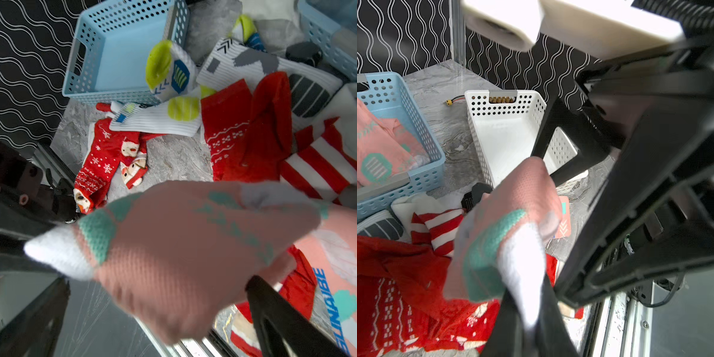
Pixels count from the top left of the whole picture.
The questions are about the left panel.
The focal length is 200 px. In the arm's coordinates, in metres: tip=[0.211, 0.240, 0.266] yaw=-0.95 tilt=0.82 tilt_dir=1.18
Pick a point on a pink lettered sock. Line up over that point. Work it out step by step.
Pink lettered sock: at (346, 278)
Where the gripper would land: (242, 241)
Offset right in the picture: about 0.108 m
Offset up in the picture: about -0.024 m
Picture right, in the arm's axes = (cos(yaw), sin(yaw)) = (cos(-0.95), sin(-0.95)) = (0.582, -0.813)
Picture up, in the arm's axes = (-sin(yaw), cos(yaw)) = (0.813, 0.582)
Move = offset right * picture right + offset up * picture up = 0.108 * (0.582, -0.813) + (-0.024) * (0.813, 0.582) = (0.043, -0.102) m
Goal = tip + move = (0.211, 0.240) + (0.043, -0.102) = (0.254, 0.138) m
Distance to move = sqrt(0.043^2 + (-0.102)^2) = 0.111 m
Lined up before the move (within 0.02 m)? 0.111 >= 0.02, so no
